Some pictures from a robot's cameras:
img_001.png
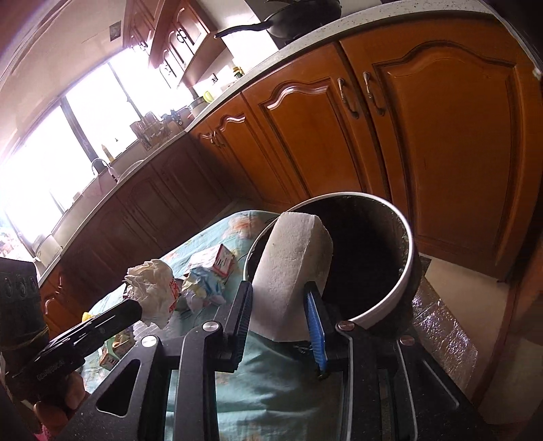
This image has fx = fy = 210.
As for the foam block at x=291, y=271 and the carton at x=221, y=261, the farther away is the carton.
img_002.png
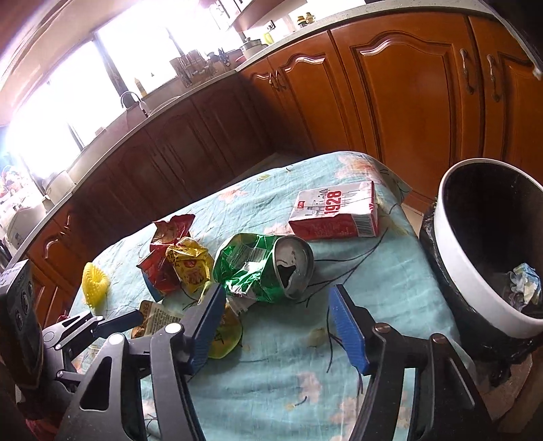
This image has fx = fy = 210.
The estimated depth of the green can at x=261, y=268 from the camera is 16 cm.
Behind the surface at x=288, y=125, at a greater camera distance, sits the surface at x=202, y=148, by 16 cm.
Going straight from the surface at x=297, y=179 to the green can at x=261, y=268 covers 17 cm.
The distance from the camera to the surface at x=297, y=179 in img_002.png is 29 cm.
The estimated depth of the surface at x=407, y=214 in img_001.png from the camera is 53 cm.
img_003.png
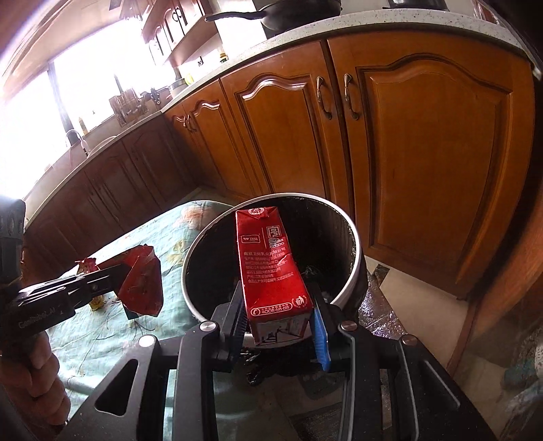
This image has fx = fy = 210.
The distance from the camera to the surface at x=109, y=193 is 107 cm.
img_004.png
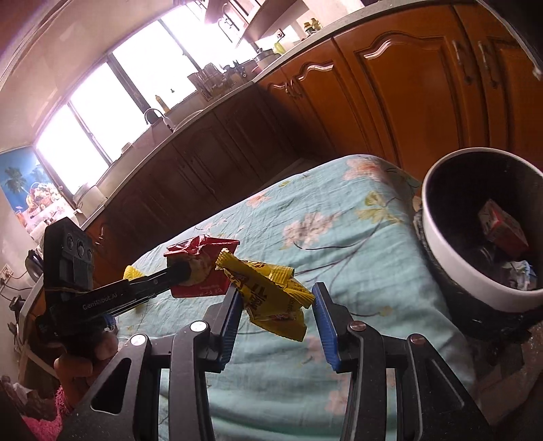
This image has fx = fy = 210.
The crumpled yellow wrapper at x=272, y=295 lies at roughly 11 cm from the camera.
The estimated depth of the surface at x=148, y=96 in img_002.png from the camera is 114 cm.
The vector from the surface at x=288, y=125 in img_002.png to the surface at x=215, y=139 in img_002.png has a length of 49 cm.
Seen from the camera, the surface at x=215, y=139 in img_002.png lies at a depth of 121 cm.
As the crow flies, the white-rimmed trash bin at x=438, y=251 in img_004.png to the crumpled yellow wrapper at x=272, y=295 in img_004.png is 14 cm.
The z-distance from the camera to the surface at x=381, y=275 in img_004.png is 17 cm.
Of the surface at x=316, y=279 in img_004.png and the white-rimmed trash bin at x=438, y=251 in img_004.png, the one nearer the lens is the white-rimmed trash bin at x=438, y=251 in img_004.png.
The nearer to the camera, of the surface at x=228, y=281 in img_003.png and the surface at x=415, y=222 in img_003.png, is the surface at x=228, y=281 in img_003.png.
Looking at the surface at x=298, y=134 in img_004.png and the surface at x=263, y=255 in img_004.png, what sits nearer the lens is the surface at x=263, y=255 in img_004.png.
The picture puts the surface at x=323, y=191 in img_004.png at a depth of 30 cm.
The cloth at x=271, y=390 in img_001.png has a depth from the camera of 16 cm.
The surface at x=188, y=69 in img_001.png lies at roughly 113 cm from the camera.
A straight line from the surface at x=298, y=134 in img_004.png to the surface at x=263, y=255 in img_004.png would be 117 cm long.
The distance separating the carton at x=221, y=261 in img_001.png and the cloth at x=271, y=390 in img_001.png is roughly 20 cm.
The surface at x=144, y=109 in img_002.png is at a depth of 114 cm.
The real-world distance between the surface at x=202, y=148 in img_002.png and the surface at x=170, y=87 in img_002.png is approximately 67 cm.
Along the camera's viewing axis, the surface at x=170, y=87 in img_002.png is 117 cm out.
